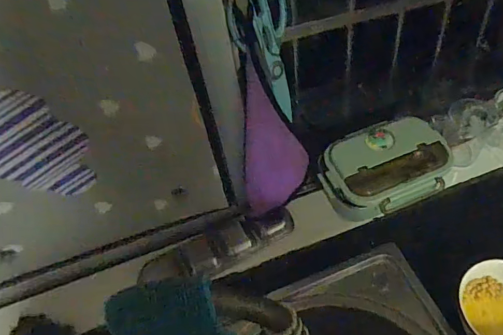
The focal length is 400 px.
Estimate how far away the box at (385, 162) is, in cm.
72.0
